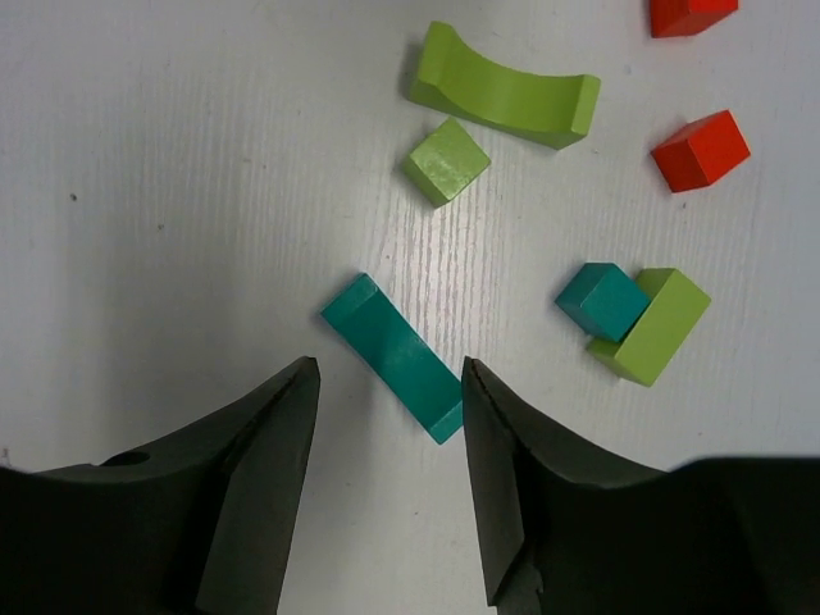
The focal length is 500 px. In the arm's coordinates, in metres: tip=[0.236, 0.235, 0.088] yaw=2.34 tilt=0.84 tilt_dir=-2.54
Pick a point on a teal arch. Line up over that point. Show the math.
Teal arch: at (391, 356)
Where the gripper would land: (367, 345)
Offset right in the image ≈ 0.011 m
Offset up in the image ≈ -0.005 m
Image right, in the arm's axes = (cos(yaw), sin(yaw)) = (cos(2.34), sin(2.34)) = (-0.696, 0.718)
Image up, in the arm's axes = (-sin(yaw), cos(yaw)) = (-0.718, -0.696)
Move = offset right × image right + offset up × image up = 0.011 × (-0.696, 0.718) + (-0.005) × (-0.718, -0.696) = (-0.004, 0.011) m
Goal = tip + move = (0.236, 0.235) + (-0.004, 0.011) = (0.232, 0.246) m
Distance to move = √((-0.004)² + 0.011²) = 0.012 m
Already lined up (within 0.02 m)? 0.012 < 0.02, so yes
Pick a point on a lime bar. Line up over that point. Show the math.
Lime bar: at (654, 326)
Where the gripper would land: (367, 345)
Offset right in the image ≈ 0.126 m
Offset up in the image ≈ 0.008 m
Image right, in the arm's axes = (cos(yaw), sin(yaw)) = (cos(2.34), sin(2.34)) = (-0.696, 0.718)
Image up, in the arm's axes = (-sin(yaw), cos(yaw)) = (-0.718, -0.696)
Move = offset right × image right + offset up × image up = 0.126 × (-0.696, 0.718) + 0.008 × (-0.718, -0.696) = (-0.093, 0.085) m
Goal = tip + move = (0.236, 0.235) + (-0.093, 0.085) = (0.143, 0.320) m
Distance to move = √((-0.093)² + 0.085²) = 0.126 m
Already lined up (within 0.02 m)? 0.126 ≥ 0.02, so no
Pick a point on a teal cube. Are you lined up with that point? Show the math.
Teal cube: at (602, 300)
Where the gripper would land: (367, 345)
Offset right in the image ≈ 0.101 m
Offset up in the image ≈ 0.019 m
Image right, in the arm's axes = (cos(yaw), sin(yaw)) = (cos(2.34), sin(2.34)) = (-0.696, 0.718)
Image up, in the arm's axes = (-sin(yaw), cos(yaw)) = (-0.718, -0.696)
Move = offset right × image right + offset up × image up = 0.101 × (-0.696, 0.718) + 0.019 × (-0.718, -0.696) = (-0.084, 0.059) m
Goal = tip + move = (0.236, 0.235) + (-0.084, 0.059) = (0.152, 0.294) m
Distance to move = √((-0.084)² + 0.059²) = 0.103 m
Lined up (within 0.02 m)? 0.103 ≥ 0.02, so no
